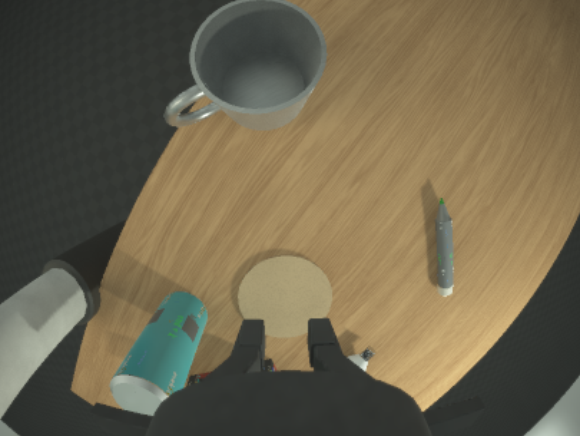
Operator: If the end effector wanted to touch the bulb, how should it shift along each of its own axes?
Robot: Right 9 centimeters, down 14 centimeters, forward 12 centimeters.
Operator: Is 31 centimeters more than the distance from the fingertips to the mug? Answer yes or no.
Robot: Yes.
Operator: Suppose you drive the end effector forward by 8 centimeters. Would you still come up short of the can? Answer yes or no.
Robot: No.
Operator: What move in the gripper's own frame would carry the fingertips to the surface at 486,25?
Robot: Right 24 centimeters, up 26 centimeters, forward 16 centimeters.
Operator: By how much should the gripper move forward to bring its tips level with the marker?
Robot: 13 centimeters.
